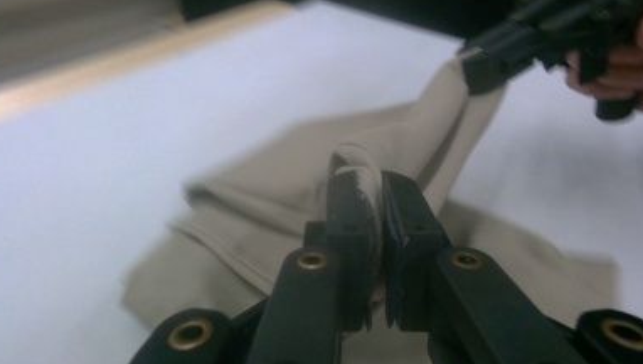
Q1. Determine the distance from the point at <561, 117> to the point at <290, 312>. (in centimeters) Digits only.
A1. 41.7

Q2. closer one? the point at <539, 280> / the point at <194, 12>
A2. point at <539, 280>

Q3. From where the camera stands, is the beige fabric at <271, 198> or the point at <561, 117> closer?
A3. beige fabric at <271, 198>

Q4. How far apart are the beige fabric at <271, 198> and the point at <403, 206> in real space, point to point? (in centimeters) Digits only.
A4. 18.0

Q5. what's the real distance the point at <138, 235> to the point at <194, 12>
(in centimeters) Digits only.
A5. 151.2

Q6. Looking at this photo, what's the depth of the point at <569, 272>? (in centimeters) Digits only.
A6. 23.0

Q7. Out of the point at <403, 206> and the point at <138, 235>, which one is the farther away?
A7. point at <138, 235>

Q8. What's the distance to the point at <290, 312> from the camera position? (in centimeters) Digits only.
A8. 5.6

